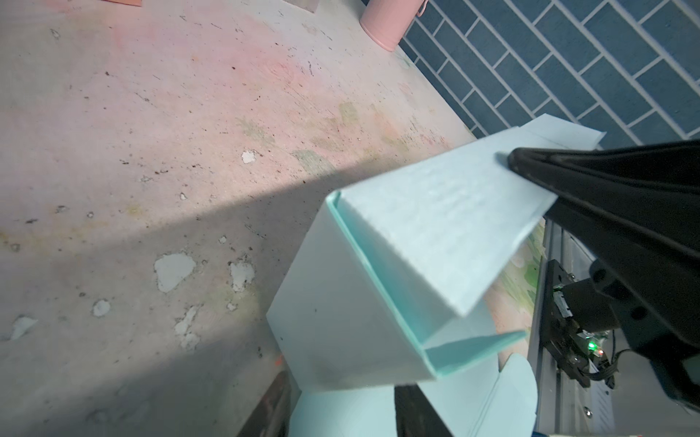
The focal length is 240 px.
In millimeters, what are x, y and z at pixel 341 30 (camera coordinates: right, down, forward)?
(1, -346, 435)

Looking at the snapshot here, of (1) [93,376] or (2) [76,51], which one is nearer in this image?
(1) [93,376]

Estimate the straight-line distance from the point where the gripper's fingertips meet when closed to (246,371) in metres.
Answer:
0.063

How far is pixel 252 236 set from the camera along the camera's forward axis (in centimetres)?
16.9

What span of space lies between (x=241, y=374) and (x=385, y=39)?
0.602 metres

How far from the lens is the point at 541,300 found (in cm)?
34.9

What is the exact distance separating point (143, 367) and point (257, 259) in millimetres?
75

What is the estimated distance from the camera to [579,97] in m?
0.484

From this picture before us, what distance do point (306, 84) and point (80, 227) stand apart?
25.4 centimetres

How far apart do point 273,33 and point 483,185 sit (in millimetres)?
347

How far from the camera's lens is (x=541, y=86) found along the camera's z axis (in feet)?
1.679

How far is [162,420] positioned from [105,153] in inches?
5.60

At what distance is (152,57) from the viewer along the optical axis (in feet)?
0.644

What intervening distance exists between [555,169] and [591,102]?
0.604 m

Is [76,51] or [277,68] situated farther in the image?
[277,68]

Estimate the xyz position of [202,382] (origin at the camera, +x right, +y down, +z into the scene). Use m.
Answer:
(-0.067, 0.066, 0.120)

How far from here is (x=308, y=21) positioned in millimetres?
382

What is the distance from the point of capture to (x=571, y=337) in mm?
312

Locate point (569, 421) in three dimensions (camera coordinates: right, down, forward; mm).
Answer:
(238, 176, 253)

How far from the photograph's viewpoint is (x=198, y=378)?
0.393ft

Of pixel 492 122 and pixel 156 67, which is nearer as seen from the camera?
pixel 156 67

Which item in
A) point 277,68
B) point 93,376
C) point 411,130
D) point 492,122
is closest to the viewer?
point 93,376

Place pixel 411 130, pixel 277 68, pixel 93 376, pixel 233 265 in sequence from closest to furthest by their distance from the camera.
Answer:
1. pixel 93 376
2. pixel 233 265
3. pixel 277 68
4. pixel 411 130

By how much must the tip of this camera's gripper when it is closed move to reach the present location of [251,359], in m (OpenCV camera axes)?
(-0.048, 0.011, 0.041)

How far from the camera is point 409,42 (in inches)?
24.95

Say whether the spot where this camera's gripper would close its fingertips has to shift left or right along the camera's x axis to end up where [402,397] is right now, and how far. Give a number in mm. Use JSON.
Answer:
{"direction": "right", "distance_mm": 21}

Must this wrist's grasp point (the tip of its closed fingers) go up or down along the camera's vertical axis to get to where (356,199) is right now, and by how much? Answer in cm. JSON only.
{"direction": "up", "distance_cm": 6.0}
